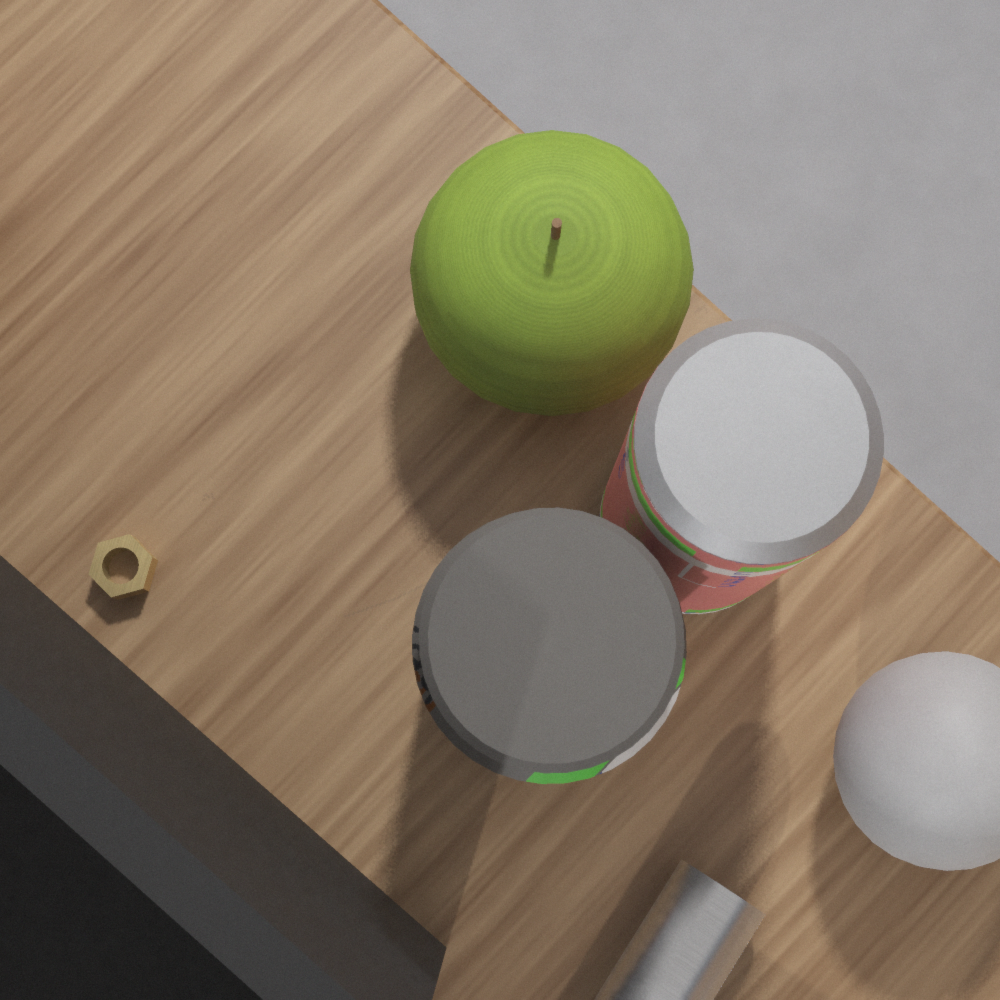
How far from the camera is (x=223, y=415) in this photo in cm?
49.1

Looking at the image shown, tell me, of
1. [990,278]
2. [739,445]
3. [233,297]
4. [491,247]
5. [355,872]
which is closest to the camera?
[739,445]

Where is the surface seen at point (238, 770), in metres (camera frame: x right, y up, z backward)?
(-0.072, -0.074, -0.464)

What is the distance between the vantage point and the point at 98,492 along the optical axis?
19.21 inches

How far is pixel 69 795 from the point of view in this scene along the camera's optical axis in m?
0.308

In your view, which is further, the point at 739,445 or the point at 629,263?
the point at 629,263

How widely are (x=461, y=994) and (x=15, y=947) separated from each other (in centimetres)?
12.4

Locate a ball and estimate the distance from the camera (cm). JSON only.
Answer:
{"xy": [925, 760], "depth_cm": 42.2}

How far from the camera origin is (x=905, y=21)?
1.312 m

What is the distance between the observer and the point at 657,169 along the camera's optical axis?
1.294 m

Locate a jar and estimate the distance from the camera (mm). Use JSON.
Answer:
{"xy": [549, 645], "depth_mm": 355}

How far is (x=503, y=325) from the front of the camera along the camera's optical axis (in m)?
0.430

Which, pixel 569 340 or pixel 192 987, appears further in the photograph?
pixel 192 987

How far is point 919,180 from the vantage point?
129.3 centimetres

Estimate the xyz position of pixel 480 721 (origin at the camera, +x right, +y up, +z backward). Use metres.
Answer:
(-0.004, -0.046, -0.353)

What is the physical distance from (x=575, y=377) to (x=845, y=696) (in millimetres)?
124

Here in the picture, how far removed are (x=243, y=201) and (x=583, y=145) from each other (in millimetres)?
115

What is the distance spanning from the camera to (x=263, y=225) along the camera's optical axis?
0.500m

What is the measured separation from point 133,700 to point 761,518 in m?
0.172
